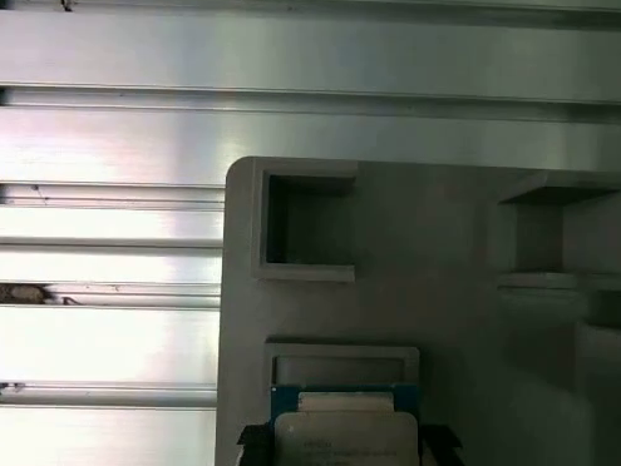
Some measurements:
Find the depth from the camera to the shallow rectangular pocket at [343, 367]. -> The camera is 181 mm from the shallow rectangular pocket at [343, 367].
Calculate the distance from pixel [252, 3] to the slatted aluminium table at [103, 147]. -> Around 85 mm.
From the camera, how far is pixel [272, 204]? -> Somewhere near 167 mm.
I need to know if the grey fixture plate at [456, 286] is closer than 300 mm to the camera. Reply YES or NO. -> YES
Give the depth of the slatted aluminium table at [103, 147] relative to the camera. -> 202 mm, roughly.
